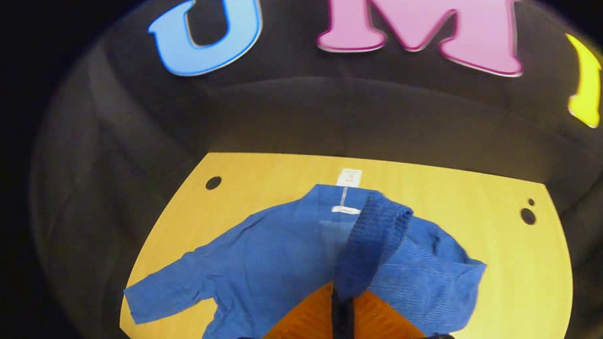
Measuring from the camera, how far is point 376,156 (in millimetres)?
516

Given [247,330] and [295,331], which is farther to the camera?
[247,330]

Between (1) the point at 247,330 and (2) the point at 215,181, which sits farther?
(2) the point at 215,181

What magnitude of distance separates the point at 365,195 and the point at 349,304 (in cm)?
35.6

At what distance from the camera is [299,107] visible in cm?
45.5

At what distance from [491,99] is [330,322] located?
48.2cm

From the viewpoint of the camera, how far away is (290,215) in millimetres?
438

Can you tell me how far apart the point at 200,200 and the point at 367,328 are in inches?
22.51

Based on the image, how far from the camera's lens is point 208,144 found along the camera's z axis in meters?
0.65

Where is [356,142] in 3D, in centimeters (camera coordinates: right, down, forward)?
(13.2, -7.6, 50.1)

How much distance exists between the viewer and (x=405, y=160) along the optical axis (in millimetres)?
494

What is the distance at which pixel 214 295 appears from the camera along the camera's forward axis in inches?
12.47

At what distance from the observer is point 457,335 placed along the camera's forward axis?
0.519ft

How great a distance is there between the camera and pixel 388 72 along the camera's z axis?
1.083 ft

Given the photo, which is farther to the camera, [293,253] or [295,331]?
[293,253]

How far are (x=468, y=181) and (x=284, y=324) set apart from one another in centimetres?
54.7

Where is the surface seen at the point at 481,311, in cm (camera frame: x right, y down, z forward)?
(29.6, 26.0, 17.3)

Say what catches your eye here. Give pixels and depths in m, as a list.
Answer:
- white tag (348,178): 0.494 m
- blue jacket (282,262): 0.354 m
- yellow tabletop (506,276): 0.202 m
